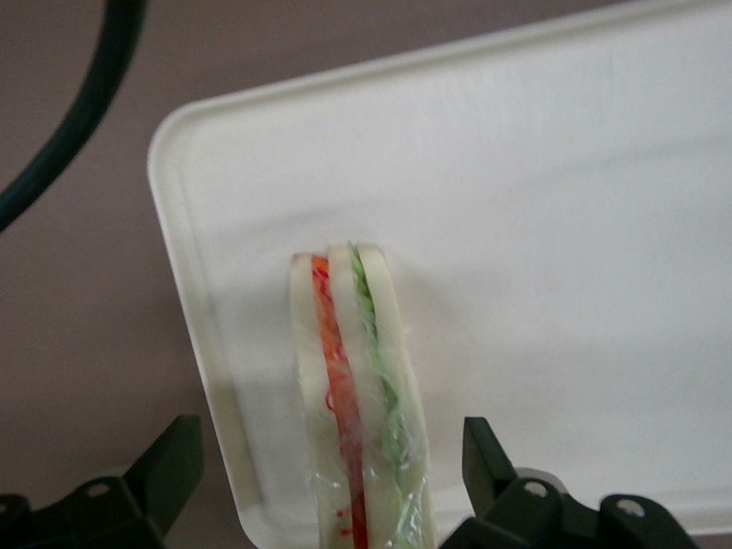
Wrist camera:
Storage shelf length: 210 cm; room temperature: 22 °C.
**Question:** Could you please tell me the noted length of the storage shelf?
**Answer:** 210 cm

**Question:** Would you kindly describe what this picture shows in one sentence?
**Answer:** A plastic-wrapped sandwich with red and green fillings lies on a white tray on a brownish surface, with dark gripper fingers at the bottom and a dark, curved cable-like object at the upper left.

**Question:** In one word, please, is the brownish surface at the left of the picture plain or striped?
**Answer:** Plain

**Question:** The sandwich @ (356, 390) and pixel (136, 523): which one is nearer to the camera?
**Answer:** pixel (136, 523)

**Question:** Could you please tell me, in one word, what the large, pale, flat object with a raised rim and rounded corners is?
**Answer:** Tray

